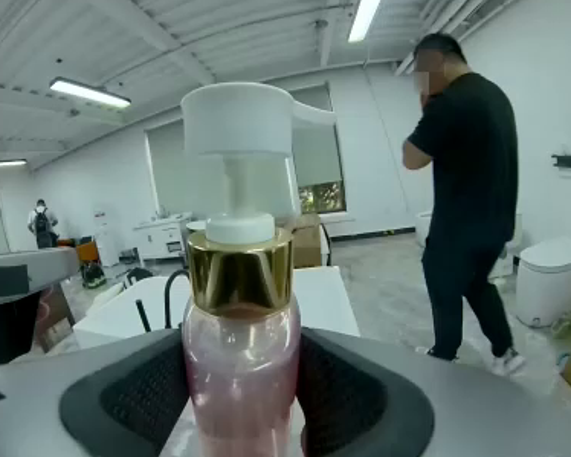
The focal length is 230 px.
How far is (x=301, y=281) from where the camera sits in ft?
4.375

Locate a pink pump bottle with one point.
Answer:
(238, 398)

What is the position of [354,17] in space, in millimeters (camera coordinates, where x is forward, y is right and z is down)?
(1696, 730, -1949)

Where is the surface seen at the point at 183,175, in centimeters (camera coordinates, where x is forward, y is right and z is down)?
(370.8, -176.1, -94.2)

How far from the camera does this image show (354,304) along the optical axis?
6.250ft

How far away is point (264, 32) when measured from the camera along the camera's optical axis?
2.129 meters

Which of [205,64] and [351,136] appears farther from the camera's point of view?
[351,136]

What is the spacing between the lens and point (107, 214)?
3855 mm

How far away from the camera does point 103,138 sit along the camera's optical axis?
3.547 m

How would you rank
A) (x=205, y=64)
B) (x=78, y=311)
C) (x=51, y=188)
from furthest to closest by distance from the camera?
(x=51, y=188), (x=205, y=64), (x=78, y=311)

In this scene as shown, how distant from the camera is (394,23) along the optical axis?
2.132m

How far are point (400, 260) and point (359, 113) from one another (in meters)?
2.159

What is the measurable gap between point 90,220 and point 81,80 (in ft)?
10.898

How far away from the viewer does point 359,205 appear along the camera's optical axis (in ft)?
11.491

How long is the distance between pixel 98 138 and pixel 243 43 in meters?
3.572

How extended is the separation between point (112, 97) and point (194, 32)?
1.198 meters

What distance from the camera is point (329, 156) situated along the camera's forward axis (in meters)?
3.441

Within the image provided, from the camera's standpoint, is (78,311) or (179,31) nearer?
(179,31)
